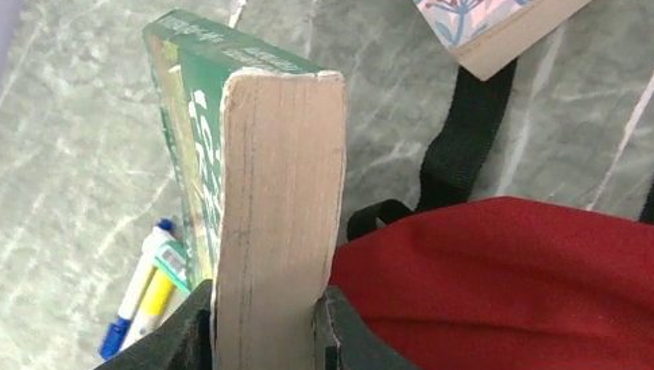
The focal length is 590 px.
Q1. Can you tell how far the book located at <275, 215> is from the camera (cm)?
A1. 11.3 centimeters.

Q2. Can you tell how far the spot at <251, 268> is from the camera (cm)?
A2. 11.3 centimeters.

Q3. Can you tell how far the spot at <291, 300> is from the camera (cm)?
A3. 11.8 centimeters.

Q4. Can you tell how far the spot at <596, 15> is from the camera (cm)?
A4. 23.4 centimeters.

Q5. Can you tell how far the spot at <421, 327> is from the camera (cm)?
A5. 23.2 centimeters.

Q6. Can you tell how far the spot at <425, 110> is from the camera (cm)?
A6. 27.1 centimeters.

